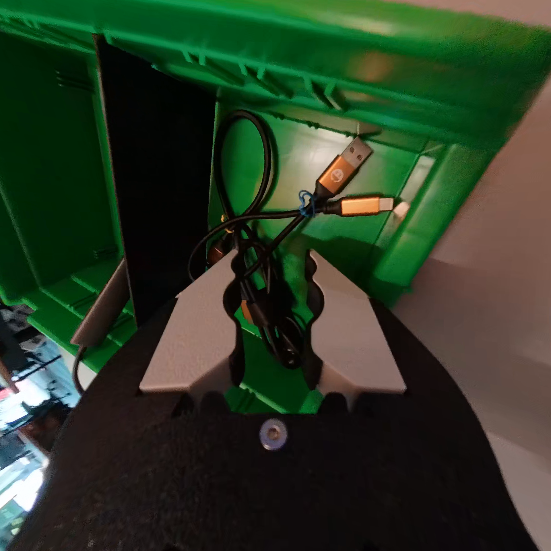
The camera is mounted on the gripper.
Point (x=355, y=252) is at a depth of 6.2 inches.
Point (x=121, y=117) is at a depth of 4.2 inches.
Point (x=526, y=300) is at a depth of 5.1 inches.
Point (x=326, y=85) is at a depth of 2.6 inches.
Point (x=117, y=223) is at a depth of 10.0 inches.
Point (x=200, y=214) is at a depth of 7.3 inches.
